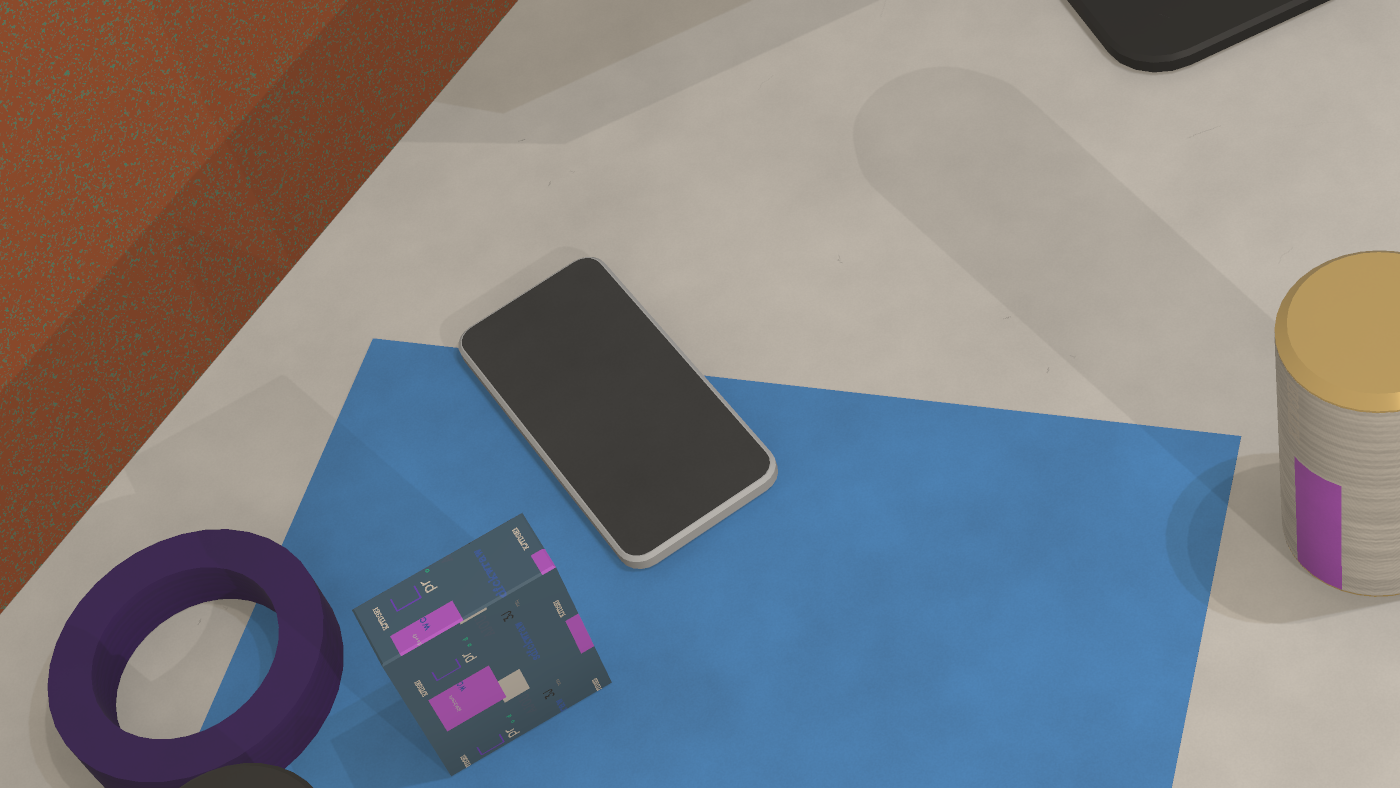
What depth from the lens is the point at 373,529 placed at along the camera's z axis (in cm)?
97.8

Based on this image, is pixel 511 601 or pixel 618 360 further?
pixel 618 360

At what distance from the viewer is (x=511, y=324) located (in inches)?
40.01

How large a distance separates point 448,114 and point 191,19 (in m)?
0.153

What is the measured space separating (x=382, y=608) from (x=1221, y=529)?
309mm

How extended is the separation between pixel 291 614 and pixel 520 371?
0.143 m

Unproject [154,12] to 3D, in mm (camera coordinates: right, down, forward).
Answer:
(-259, -181, 1148)

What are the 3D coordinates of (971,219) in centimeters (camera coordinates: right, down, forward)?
(11.3, -7.3, 100.8)

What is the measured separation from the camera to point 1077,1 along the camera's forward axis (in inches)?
41.61

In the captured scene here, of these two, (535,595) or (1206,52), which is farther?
(1206,52)

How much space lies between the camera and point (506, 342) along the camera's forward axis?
3.317ft

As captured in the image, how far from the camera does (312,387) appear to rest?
1031 mm

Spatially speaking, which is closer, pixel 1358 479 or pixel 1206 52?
pixel 1358 479

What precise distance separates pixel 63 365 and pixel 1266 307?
0.580 meters

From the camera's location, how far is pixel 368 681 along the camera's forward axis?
36.82 inches

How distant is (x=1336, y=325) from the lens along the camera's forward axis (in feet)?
2.591

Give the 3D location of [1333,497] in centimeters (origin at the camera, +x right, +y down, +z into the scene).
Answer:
(21.5, 3.5, 82.1)

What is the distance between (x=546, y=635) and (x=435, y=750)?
0.062 meters

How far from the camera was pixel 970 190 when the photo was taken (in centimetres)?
101.8

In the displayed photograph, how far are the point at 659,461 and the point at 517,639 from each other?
12.2 cm

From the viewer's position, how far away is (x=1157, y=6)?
104.3cm
